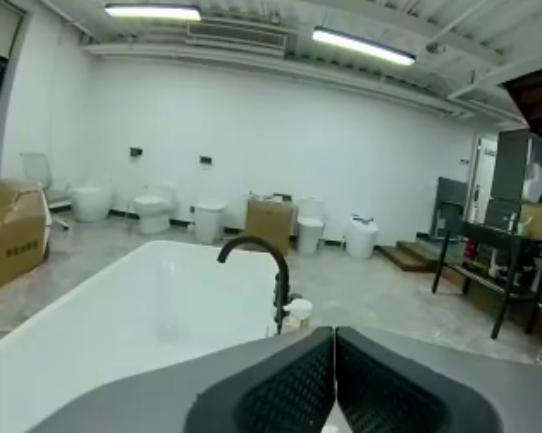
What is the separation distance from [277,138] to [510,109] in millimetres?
3764

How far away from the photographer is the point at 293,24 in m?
2.72

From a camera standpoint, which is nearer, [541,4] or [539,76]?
[541,4]

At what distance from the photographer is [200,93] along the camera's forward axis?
12.061 ft

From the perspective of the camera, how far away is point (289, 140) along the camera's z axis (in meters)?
3.71

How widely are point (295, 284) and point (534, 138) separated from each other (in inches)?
116.95

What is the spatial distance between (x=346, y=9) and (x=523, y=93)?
8.363 feet

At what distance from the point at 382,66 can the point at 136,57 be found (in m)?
3.73

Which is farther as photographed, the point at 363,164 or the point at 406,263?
the point at 363,164

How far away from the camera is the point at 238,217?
12.818ft

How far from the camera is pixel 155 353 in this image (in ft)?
3.72

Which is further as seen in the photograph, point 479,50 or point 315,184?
point 315,184

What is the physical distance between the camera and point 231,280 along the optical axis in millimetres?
1311

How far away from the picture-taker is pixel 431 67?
268.3 centimetres

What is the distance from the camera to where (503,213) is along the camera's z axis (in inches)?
81.67

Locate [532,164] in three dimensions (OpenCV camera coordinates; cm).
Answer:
(267.2, -54.5, 180.8)

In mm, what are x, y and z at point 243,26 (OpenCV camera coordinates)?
(-422, -2252, 2729)
